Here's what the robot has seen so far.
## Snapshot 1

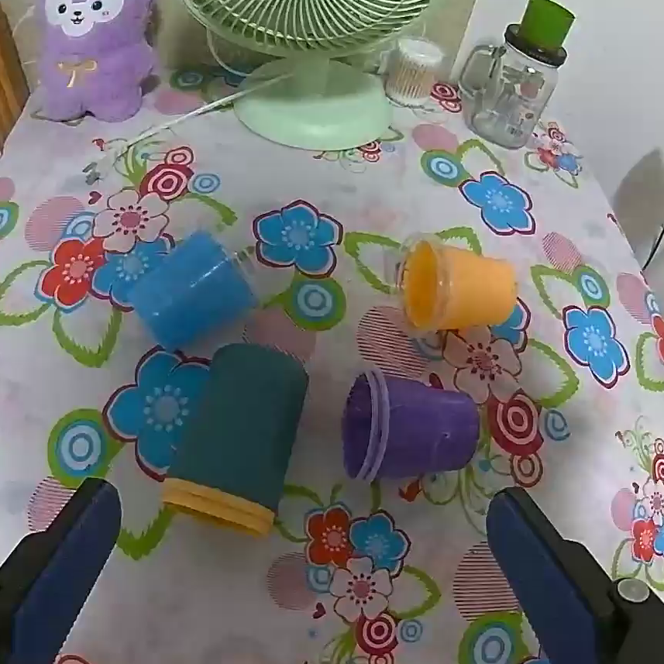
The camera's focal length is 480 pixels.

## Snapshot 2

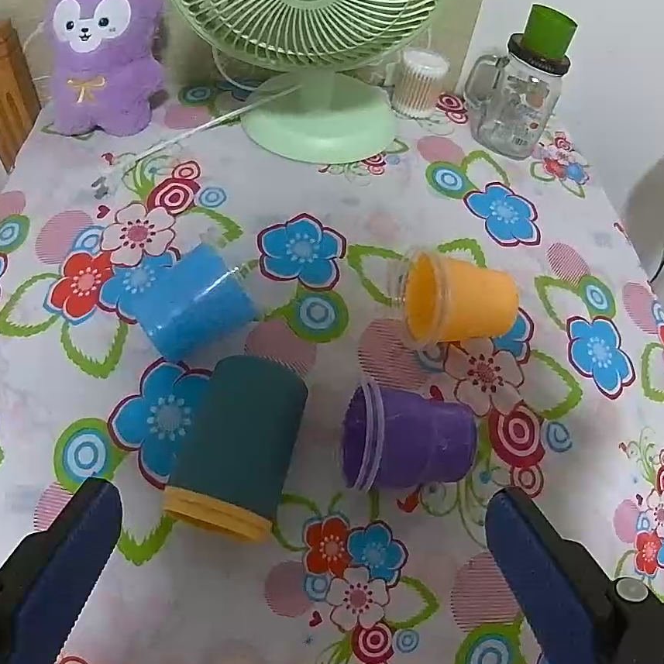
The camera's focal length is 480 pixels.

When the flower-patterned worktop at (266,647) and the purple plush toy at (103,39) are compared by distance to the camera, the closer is the flower-patterned worktop.
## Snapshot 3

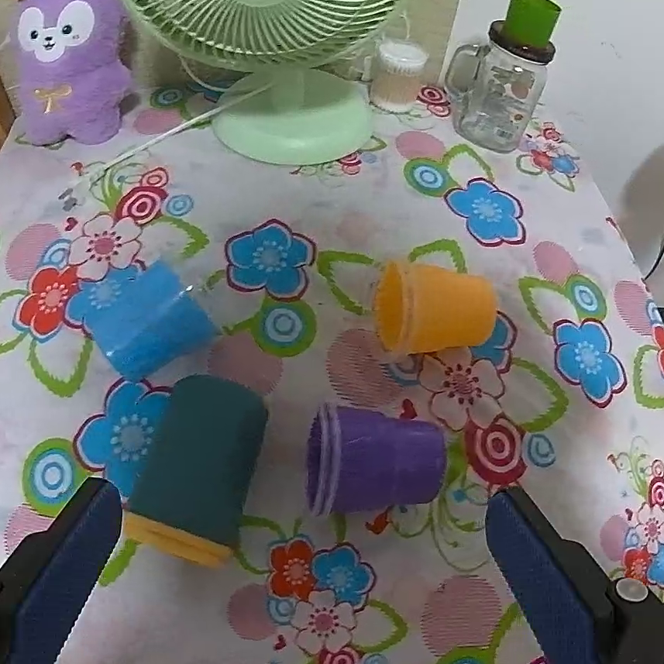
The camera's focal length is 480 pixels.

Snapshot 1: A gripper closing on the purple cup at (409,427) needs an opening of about 2.4 inches.
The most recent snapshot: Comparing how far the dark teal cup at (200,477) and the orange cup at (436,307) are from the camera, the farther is the orange cup.
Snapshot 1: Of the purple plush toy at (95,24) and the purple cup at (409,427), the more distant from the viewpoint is the purple plush toy.
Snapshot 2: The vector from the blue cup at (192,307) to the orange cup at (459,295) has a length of 7.2 inches.
